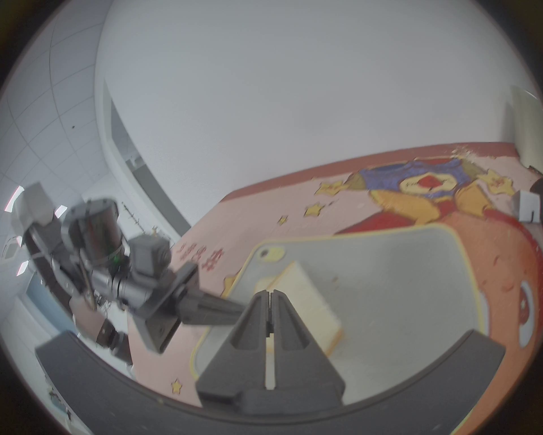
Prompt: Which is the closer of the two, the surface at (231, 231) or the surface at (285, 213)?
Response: surface at (285, 213)

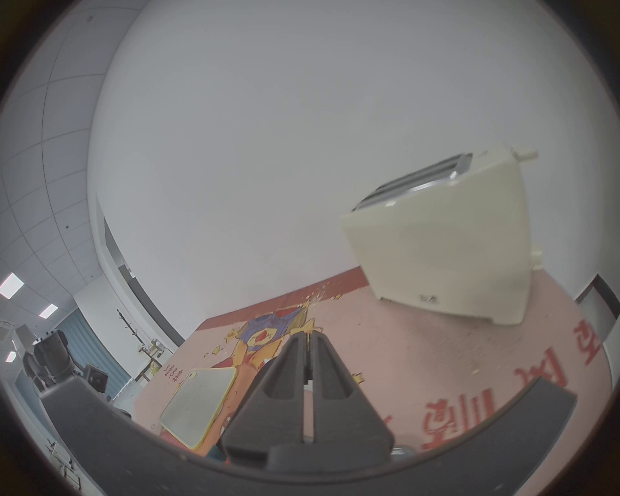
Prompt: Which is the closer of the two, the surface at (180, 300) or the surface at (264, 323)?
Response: surface at (264, 323)

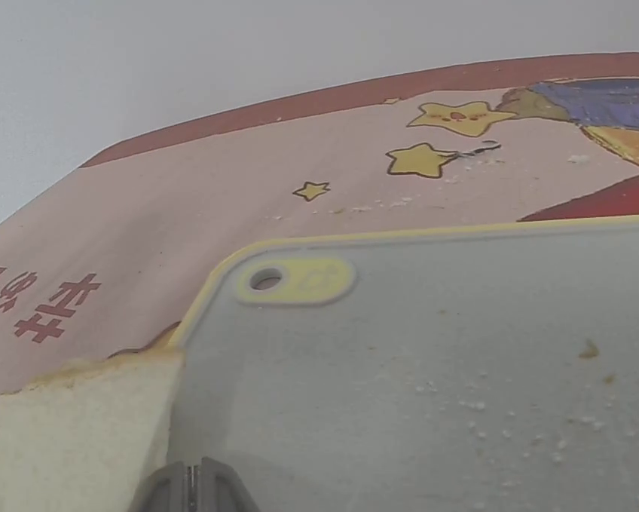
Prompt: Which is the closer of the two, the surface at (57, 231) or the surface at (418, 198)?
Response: surface at (418, 198)

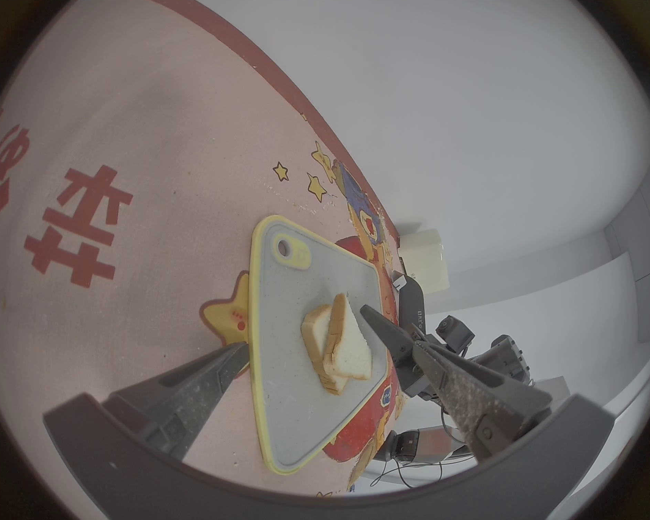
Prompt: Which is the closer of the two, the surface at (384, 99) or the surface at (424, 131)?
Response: surface at (384, 99)

